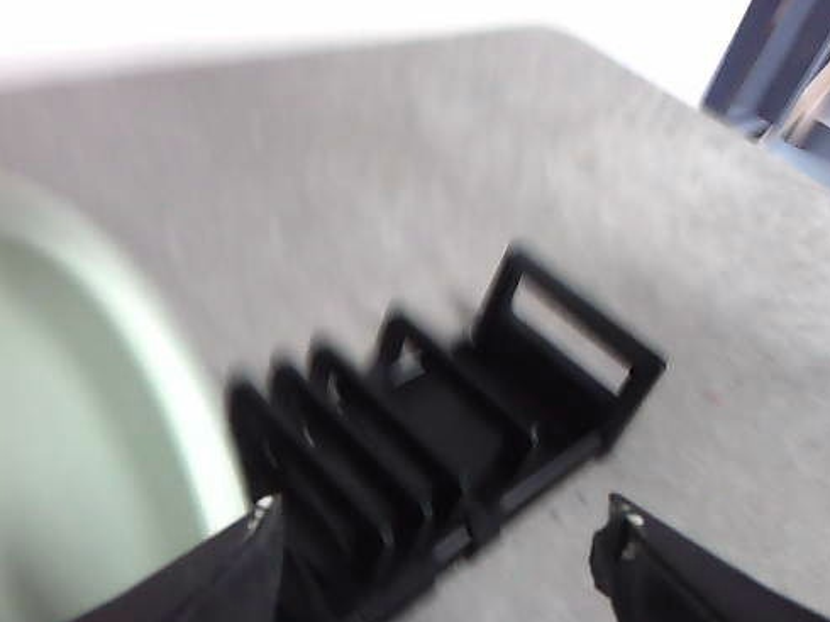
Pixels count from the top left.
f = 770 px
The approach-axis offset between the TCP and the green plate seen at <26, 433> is 5.4 inches.
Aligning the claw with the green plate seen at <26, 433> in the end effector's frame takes 5.7 inches left and 1.7 inches down.
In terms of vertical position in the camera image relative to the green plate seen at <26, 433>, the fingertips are further down.
